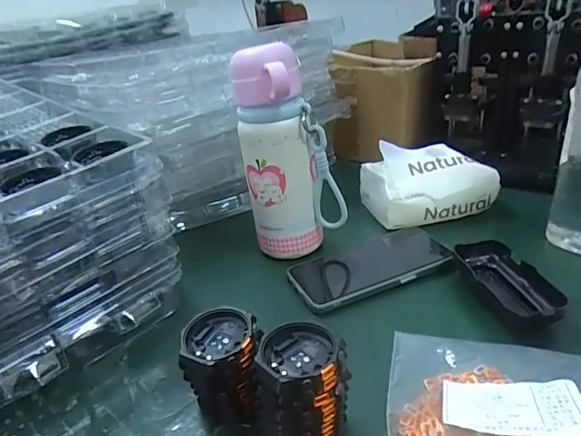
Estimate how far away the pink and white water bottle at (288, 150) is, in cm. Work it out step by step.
Opposite edges: (266, 43), (308, 254)
Physical size ≈ 22.0 cm
Apparent size = √((308 - 266)² + (254 - 43)²) = 215 px
Focal length ≈ 460 px
Depth = focal length · physical size / apparent size = 460 · 22.0 / 215 = 47.1 cm
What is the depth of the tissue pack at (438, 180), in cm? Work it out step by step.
Opposite edges: (359, 178), (501, 187)
Physical size ≈ 17.3 cm
Apparent size = √((501 - 359)² + (187 - 178)²) = 142 px
Depth = focal length · physical size / apparent size = 460 · 17.3 / 142 = 56.0 cm
